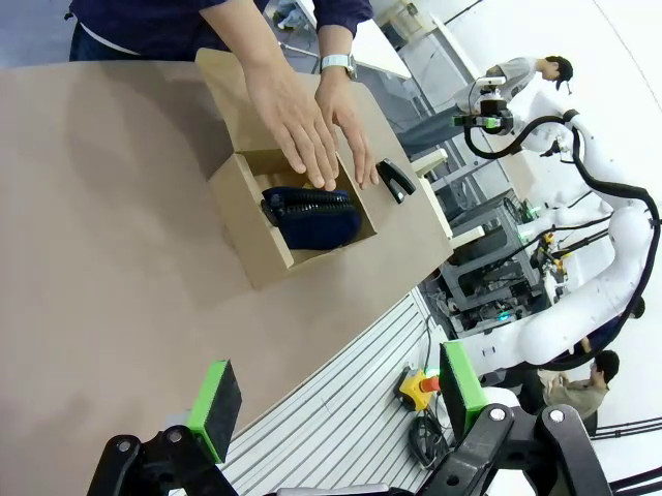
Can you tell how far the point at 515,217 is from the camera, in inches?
94.0 in
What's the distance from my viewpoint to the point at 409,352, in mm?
979 mm
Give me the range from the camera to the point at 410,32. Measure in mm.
3396 mm
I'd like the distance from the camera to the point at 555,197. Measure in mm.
2822 mm
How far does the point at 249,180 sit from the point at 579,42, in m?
3.976 m
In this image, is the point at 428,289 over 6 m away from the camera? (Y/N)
N
